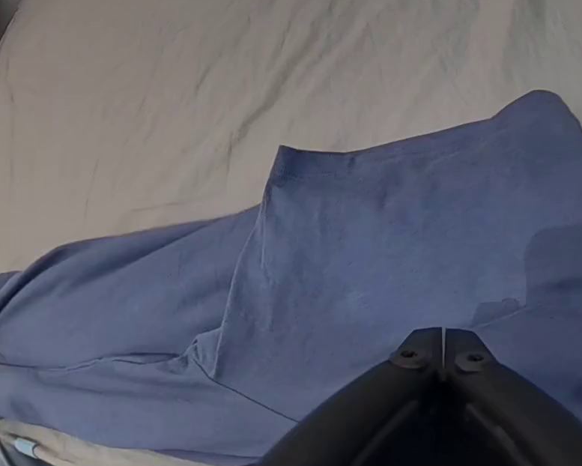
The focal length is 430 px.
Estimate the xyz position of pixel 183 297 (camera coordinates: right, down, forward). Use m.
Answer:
(-0.076, 0.045, 0.298)

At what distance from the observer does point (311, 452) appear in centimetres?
6.7

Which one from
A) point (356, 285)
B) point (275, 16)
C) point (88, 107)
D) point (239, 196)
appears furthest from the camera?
point (88, 107)

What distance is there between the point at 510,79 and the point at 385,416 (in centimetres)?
22.3

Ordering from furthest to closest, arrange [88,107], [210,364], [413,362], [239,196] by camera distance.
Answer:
[88,107], [239,196], [210,364], [413,362]

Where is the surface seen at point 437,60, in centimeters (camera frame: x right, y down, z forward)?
(9.3, -11.4, 25.3)

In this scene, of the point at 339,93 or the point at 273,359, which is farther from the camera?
the point at 339,93

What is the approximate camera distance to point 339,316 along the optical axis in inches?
8.84

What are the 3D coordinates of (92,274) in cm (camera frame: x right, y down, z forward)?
(-17.9, 4.1, 36.7)

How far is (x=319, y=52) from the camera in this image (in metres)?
0.315

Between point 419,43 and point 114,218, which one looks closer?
point 419,43

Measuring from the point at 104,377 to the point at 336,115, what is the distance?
27.1 centimetres

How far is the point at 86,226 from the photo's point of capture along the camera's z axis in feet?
1.371

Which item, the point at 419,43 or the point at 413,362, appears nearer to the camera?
the point at 413,362

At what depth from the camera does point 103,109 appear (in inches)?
19.02

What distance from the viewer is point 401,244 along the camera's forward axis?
8.43 inches

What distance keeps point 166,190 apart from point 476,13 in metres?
0.282

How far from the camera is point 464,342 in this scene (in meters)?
0.095

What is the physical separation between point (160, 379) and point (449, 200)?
0.745 ft

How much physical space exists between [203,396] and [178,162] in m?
0.190

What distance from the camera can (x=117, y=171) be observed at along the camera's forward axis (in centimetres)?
41.6

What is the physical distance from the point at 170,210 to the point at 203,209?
39mm

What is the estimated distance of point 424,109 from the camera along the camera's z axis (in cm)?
24.7
